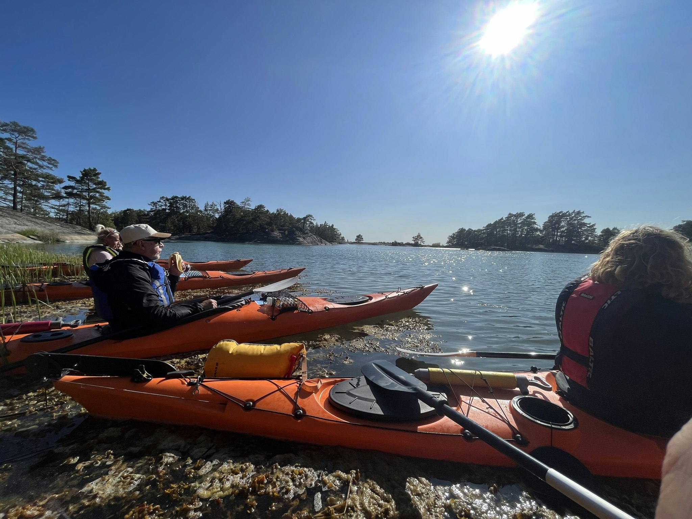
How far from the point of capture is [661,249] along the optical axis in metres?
2.10

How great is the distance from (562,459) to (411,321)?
5067 mm

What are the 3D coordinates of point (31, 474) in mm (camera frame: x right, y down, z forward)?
(-2393, 1641, 2318)

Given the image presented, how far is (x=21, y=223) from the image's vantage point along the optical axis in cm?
3247

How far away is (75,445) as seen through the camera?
8.64ft

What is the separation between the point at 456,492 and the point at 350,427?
0.91 metres

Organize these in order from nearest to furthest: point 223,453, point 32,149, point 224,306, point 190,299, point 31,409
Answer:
point 223,453, point 31,409, point 224,306, point 190,299, point 32,149

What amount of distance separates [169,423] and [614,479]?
3822 millimetres

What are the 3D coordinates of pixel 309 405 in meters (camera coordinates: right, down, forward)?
(-0.33, 1.32, 2.74)

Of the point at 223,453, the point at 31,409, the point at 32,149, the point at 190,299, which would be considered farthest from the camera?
the point at 32,149

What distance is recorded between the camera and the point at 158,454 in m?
2.54

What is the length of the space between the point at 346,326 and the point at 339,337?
2.03 ft

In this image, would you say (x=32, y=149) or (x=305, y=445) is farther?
(x=32, y=149)

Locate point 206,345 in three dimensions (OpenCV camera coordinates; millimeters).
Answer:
(-2172, 1346, 4742)

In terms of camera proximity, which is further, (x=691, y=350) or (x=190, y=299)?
(x=190, y=299)

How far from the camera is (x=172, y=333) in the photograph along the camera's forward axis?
14.5 feet

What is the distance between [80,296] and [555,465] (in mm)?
10523

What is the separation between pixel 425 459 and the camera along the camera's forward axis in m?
2.57

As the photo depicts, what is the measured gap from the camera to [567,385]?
9.25ft

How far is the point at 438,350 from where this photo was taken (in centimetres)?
557

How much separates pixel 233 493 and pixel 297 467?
0.49 m

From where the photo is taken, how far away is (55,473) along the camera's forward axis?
7.66ft
